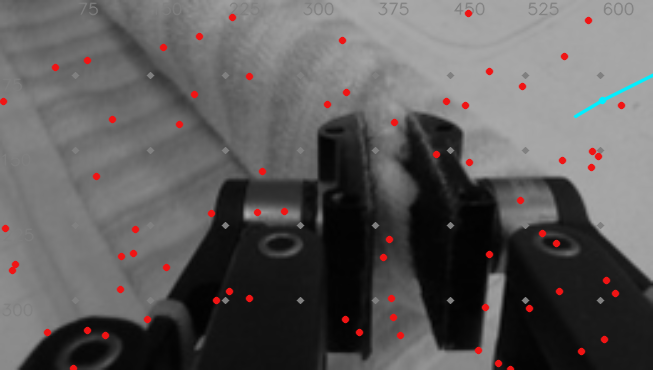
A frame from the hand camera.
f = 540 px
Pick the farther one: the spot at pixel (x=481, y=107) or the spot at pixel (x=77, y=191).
The spot at pixel (x=481, y=107)
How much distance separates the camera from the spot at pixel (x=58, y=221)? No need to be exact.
17 centimetres
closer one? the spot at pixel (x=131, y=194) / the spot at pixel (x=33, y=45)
The spot at pixel (x=131, y=194)
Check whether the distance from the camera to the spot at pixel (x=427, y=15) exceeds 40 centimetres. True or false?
False
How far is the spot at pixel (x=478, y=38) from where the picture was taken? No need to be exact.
24 centimetres
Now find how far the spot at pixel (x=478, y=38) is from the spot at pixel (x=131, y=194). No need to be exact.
16 centimetres
